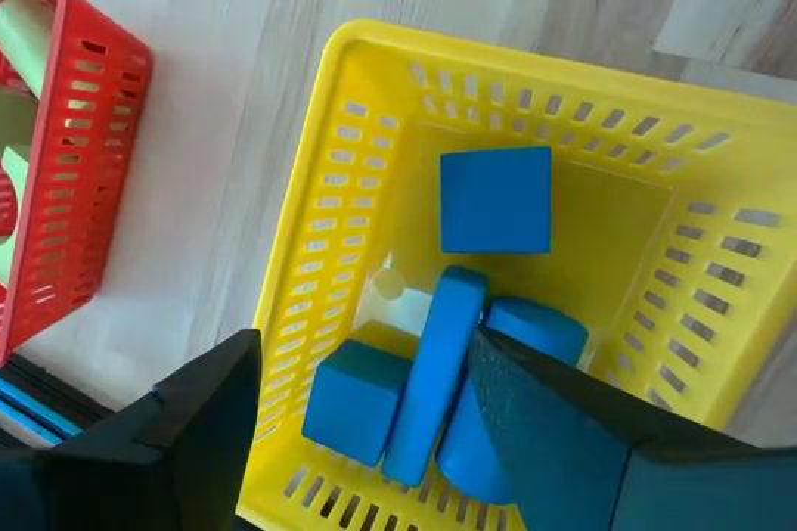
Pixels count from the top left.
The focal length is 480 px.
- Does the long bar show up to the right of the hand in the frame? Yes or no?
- yes
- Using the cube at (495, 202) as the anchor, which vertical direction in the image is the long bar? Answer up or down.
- down
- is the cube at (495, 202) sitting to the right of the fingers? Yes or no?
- yes
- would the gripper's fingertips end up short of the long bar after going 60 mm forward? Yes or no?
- no
